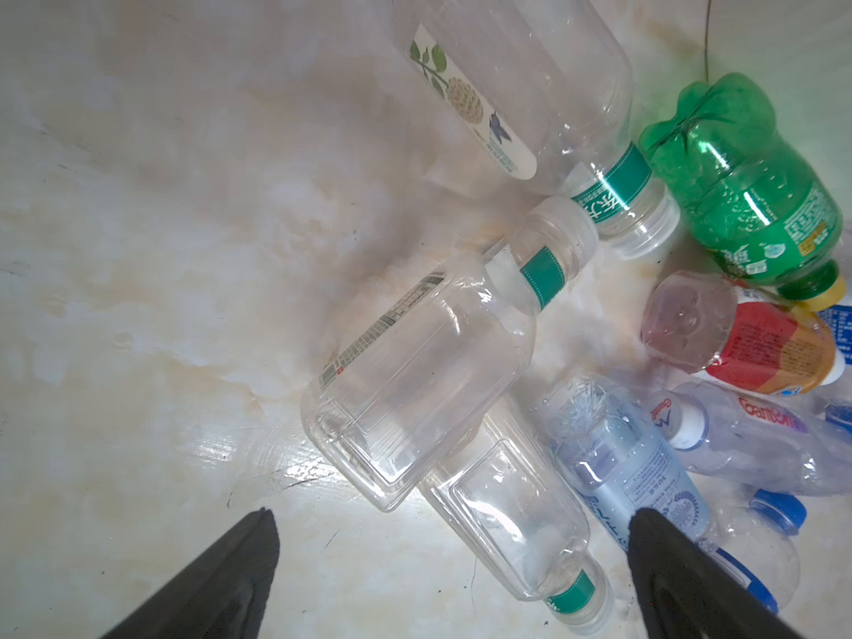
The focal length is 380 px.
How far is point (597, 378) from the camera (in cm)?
23.3
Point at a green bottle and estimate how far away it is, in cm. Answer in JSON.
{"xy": [766, 215], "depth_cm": 19.8}
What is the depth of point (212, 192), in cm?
17.8
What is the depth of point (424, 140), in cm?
20.0
